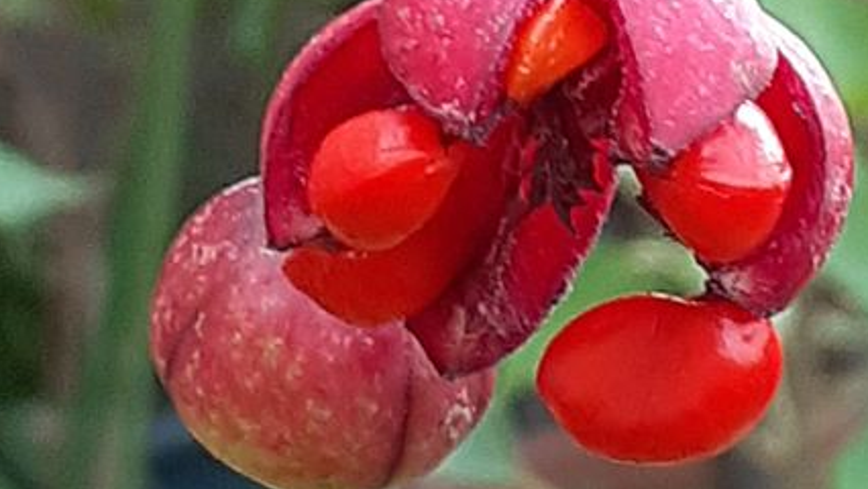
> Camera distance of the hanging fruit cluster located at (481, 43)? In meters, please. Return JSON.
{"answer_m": 0.113}
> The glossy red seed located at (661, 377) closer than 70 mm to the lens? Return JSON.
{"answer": false}
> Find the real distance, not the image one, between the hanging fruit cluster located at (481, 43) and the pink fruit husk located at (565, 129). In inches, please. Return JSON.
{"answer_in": 0.4}
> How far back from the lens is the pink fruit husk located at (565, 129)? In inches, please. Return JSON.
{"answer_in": 4.8}
